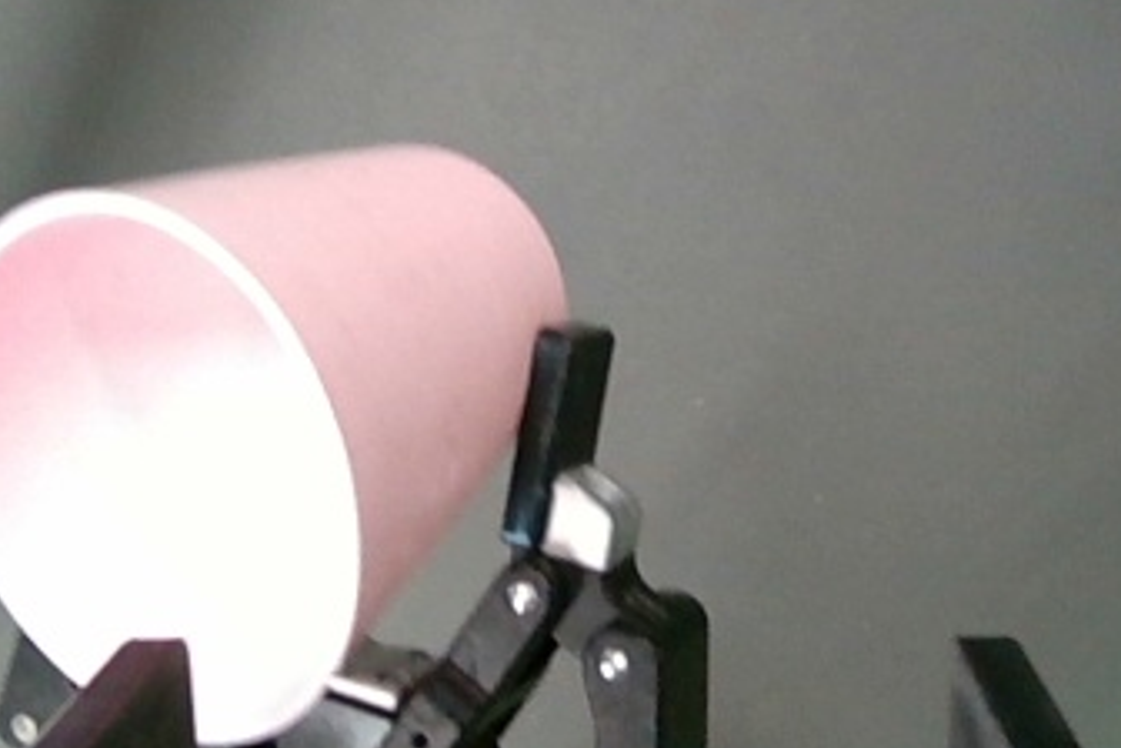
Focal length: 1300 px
1. 8 in of clearance, enough for the pink cup near (228, 389)?
Yes.
